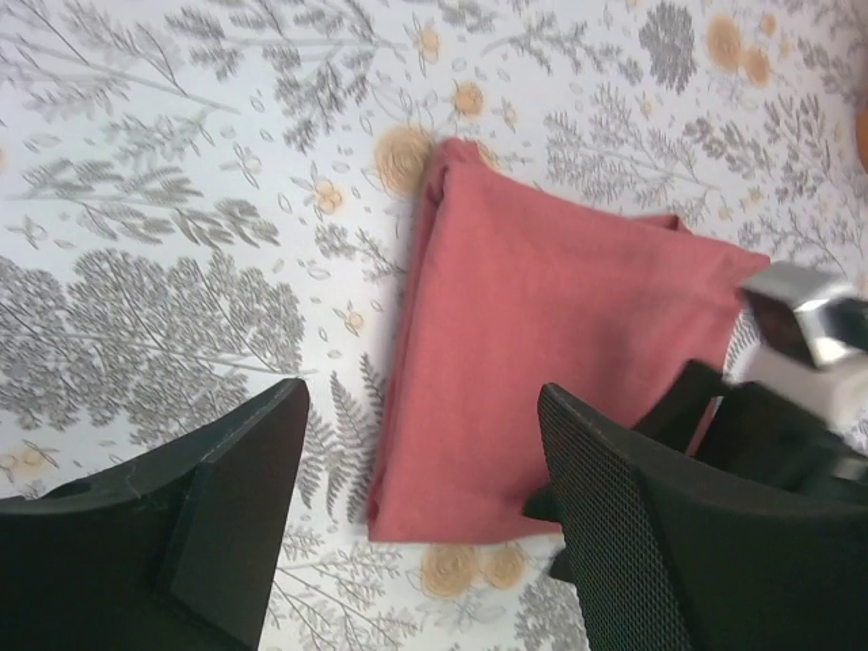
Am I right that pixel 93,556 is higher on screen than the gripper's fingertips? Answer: no
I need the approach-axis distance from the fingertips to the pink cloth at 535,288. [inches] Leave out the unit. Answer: 5.4
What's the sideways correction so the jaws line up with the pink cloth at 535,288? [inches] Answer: right: 2.6
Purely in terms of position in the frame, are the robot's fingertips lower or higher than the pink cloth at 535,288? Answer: lower
